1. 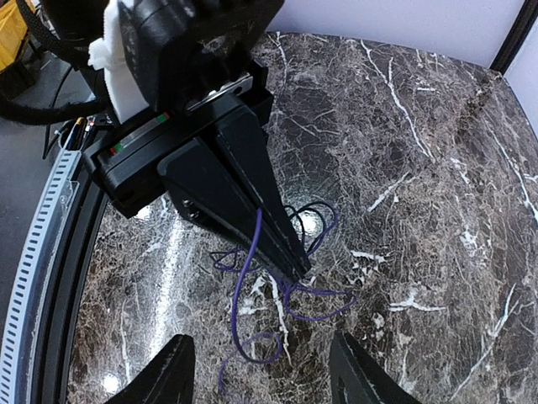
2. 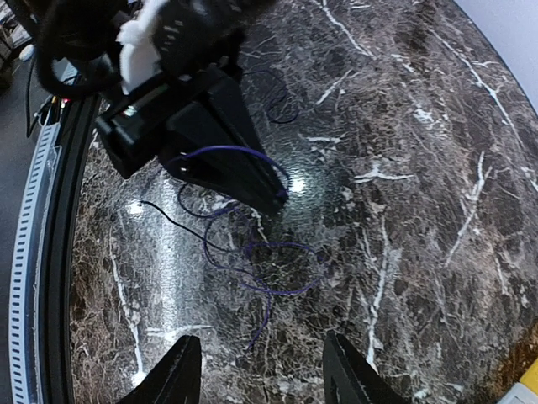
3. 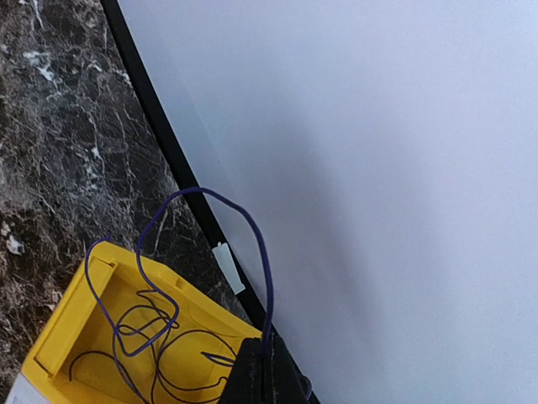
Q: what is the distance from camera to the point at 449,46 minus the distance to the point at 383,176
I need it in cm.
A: Roughly -6.5cm.
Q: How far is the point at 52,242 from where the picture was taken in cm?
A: Roughly 18.9cm.
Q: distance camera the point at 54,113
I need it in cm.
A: Roughly 20.5cm.
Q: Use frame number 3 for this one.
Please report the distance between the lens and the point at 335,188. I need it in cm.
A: Roughly 22.8cm.
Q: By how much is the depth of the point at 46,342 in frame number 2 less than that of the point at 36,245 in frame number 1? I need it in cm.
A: 4.5cm.
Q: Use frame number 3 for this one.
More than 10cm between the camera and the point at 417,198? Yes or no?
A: Yes.
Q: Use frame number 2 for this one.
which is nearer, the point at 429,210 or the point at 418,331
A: The point at 418,331.
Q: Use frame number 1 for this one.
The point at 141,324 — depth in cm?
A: Roughly 26.7cm.
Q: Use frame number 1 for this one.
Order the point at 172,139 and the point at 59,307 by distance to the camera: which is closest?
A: The point at 172,139.
